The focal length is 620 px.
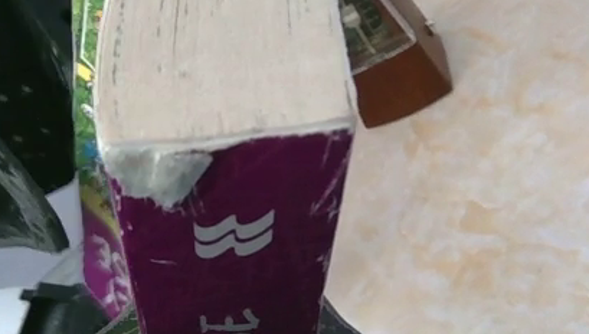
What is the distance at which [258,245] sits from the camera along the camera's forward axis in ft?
0.224

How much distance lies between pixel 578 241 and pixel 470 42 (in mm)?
263

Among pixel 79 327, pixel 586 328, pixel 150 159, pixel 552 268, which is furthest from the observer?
pixel 79 327

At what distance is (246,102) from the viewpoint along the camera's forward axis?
0.197 ft

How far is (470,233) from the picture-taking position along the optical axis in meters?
0.485

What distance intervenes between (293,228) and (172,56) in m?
0.022

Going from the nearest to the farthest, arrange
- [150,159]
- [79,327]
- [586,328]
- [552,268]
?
[150,159] → [586,328] → [552,268] → [79,327]

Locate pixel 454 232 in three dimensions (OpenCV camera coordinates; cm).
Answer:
(12.4, 5.2, 49.3)

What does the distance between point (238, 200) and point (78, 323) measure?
1.503ft

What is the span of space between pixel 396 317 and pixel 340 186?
43.0 cm

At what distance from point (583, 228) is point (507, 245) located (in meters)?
0.052

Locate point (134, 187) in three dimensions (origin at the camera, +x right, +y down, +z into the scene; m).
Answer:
(-0.016, 0.002, 0.060)

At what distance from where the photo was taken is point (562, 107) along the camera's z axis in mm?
511

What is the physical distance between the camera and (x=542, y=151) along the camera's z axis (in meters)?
0.496

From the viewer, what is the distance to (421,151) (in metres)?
0.570

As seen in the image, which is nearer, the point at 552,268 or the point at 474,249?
the point at 552,268

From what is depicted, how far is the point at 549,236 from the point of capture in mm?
445

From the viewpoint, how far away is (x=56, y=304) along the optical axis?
47.9 cm

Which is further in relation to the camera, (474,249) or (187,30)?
(474,249)

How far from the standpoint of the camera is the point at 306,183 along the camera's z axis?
2.49 inches

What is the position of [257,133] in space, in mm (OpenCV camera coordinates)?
(-4, -3, 59)

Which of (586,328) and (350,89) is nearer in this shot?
(350,89)

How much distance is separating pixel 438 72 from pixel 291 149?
0.550 metres
